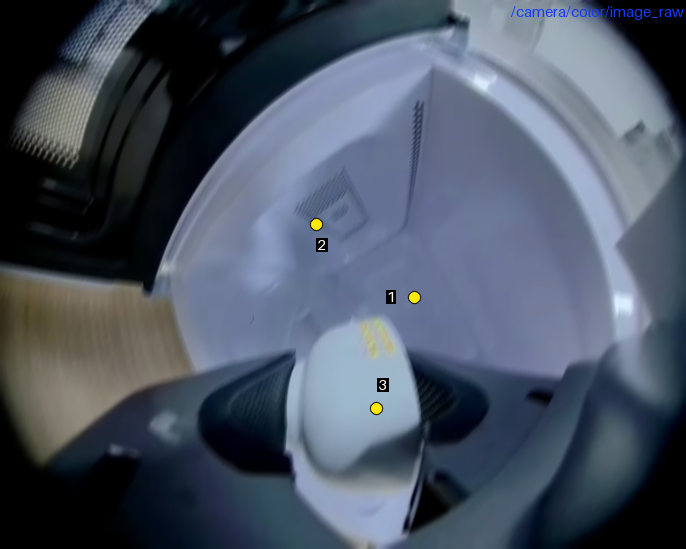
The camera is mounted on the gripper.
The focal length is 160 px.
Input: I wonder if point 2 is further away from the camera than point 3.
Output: yes
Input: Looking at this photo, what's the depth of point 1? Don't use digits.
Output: twenty-eight centimetres
